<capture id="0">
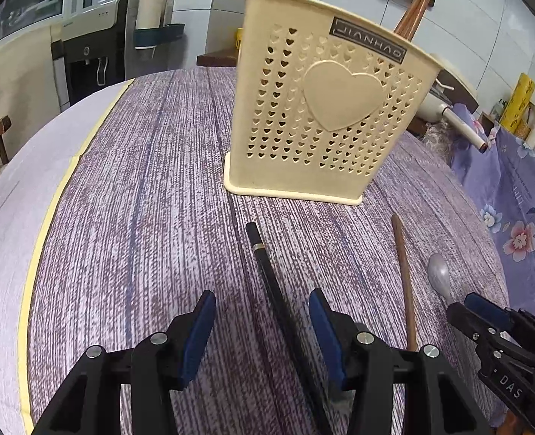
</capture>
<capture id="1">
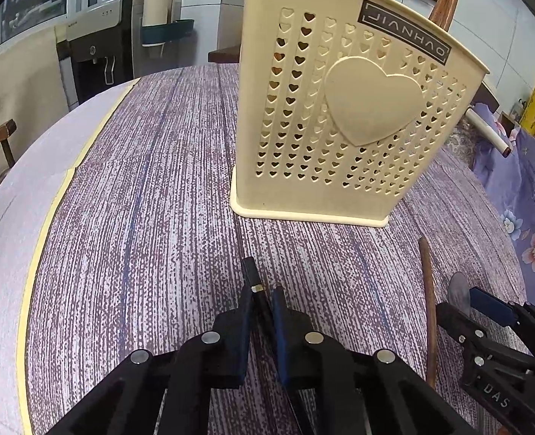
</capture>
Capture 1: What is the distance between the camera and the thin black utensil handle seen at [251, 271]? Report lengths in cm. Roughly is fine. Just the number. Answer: 13
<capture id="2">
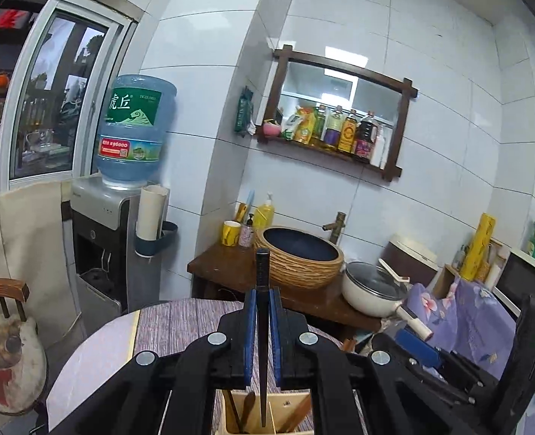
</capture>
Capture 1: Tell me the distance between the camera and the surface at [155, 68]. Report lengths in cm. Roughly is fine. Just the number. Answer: 57
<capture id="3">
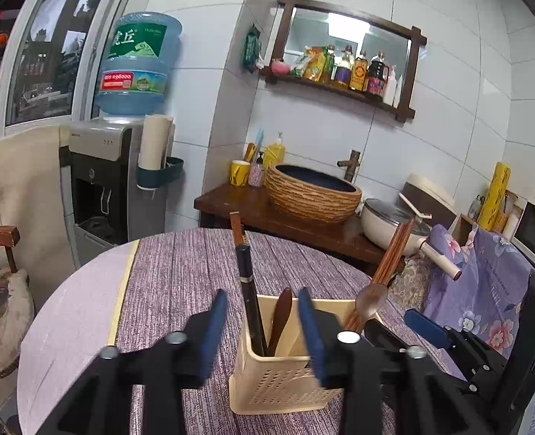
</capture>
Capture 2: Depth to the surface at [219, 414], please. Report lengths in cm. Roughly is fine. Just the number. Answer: 31
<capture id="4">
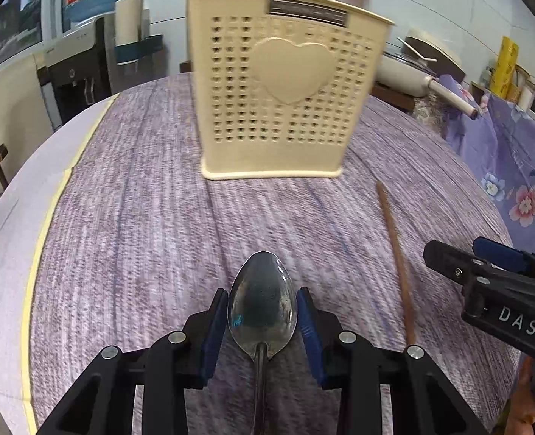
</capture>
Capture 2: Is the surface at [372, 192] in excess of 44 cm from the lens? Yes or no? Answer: Yes
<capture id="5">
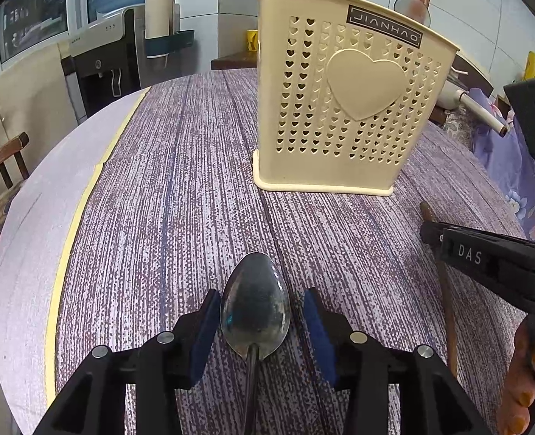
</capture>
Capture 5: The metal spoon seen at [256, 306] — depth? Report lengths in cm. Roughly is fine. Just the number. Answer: 11
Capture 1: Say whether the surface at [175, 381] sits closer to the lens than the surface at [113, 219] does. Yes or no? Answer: Yes
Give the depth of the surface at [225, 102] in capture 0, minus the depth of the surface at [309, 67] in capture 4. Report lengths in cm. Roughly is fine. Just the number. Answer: 18
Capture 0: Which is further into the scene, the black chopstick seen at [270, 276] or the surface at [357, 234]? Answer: surface at [357, 234]
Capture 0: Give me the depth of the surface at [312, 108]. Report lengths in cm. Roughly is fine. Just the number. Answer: 14
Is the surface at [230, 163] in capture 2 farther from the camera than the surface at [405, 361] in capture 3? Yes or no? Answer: Yes
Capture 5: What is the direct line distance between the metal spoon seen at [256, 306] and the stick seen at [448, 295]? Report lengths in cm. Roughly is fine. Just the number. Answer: 15
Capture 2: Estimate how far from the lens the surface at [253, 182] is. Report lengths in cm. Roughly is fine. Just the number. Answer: 121
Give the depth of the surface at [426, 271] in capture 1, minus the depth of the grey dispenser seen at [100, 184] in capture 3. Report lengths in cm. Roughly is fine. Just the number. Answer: -47
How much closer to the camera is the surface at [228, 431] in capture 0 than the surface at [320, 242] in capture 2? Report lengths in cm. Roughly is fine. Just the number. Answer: 99
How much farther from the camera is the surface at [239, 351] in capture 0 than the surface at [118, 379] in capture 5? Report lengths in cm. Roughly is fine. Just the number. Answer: 6
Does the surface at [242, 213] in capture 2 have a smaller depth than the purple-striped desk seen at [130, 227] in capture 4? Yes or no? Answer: No
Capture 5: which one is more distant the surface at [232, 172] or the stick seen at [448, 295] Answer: surface at [232, 172]
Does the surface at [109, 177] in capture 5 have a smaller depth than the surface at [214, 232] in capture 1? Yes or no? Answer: No
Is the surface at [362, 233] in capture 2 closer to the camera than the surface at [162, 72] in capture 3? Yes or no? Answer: No
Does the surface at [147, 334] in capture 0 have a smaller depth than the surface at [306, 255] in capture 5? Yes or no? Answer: Yes
